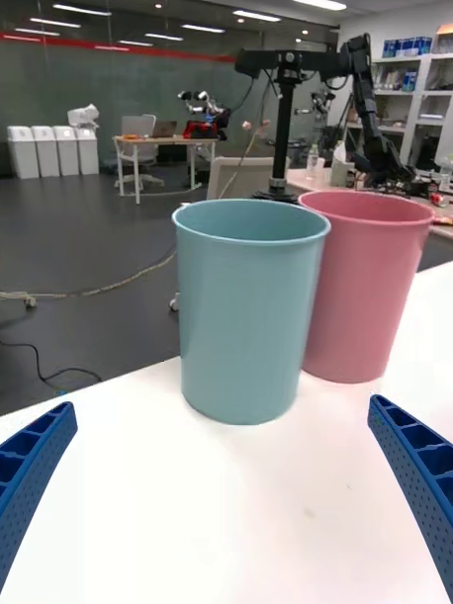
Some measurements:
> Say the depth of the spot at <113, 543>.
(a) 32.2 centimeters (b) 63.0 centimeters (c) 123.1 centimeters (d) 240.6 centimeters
a
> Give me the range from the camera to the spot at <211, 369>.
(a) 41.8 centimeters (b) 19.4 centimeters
a
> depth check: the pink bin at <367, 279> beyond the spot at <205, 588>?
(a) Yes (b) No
a
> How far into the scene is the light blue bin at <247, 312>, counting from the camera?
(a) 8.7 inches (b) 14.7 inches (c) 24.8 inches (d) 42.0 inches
b
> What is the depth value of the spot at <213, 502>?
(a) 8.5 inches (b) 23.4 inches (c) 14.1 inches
c
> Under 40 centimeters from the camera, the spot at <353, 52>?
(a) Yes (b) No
b
